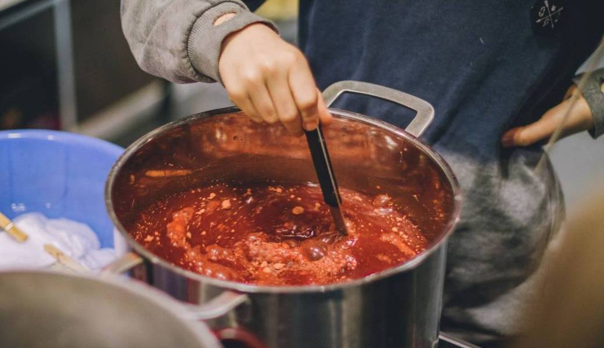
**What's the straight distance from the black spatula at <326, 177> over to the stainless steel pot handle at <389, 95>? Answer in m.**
0.132 metres.

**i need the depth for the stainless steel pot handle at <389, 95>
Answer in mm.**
952 millimetres.

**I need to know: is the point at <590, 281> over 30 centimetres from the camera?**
Yes.

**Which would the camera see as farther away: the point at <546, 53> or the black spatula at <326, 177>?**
The point at <546, 53>.

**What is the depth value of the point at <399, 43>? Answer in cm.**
110.6 centimetres.

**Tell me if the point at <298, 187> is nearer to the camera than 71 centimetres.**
No.

